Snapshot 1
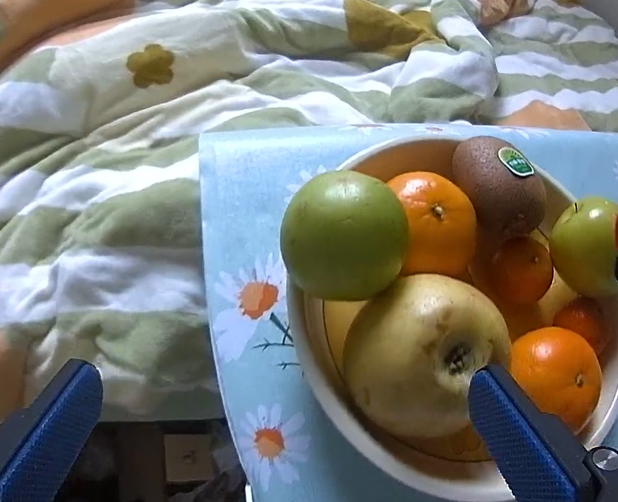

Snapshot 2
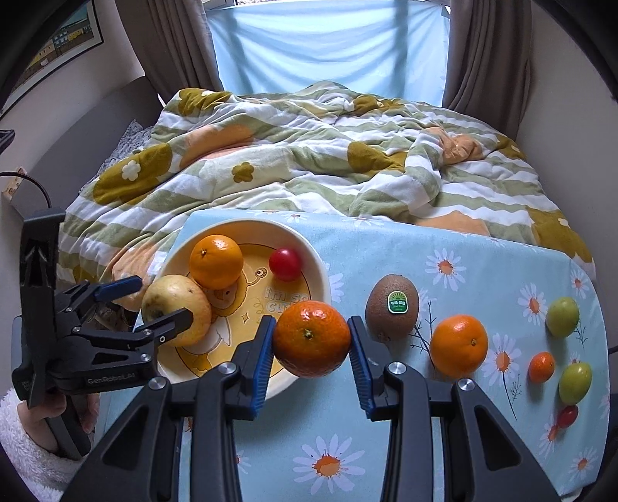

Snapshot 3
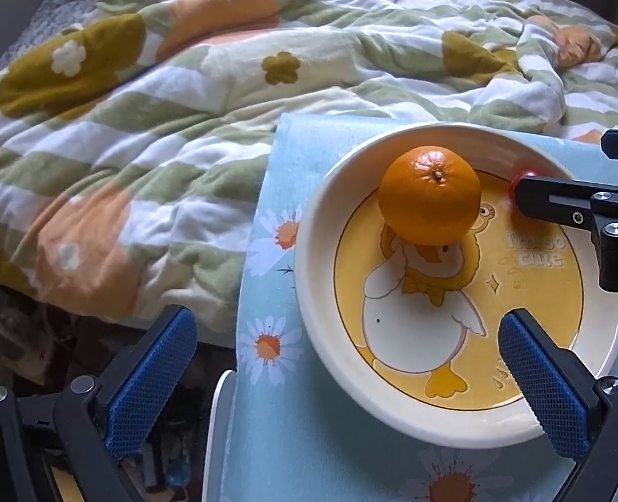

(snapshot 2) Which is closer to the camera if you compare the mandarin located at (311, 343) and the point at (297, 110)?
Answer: the mandarin located at (311, 343)
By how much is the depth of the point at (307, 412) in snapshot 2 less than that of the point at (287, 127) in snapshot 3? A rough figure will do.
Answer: 9 cm
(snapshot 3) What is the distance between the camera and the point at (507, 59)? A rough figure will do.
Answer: roughly 56 cm
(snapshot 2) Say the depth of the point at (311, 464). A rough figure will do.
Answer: roughly 16 cm
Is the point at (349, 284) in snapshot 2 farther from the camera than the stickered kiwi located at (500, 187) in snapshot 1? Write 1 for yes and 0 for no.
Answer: 1
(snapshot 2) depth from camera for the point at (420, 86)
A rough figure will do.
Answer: roughly 96 cm
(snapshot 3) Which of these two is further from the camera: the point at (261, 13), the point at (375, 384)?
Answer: the point at (261, 13)
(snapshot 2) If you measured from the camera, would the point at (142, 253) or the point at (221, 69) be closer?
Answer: the point at (142, 253)
